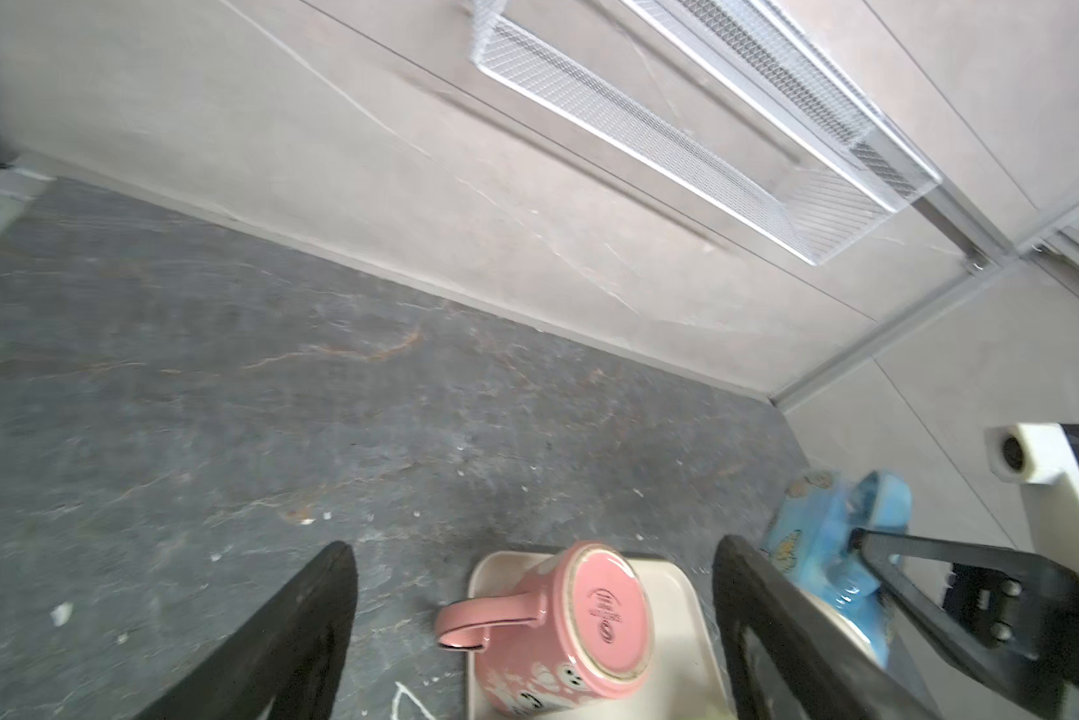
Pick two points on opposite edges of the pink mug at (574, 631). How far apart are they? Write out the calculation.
Actual size ≈ 13.8 cm
Edge pixels: (476, 679), (646, 598)
Size in pixels = √((646 - 476)² + (679 - 598)²) = 188 px
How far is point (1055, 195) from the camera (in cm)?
63.7
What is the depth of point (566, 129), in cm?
47.7
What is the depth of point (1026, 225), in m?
0.67
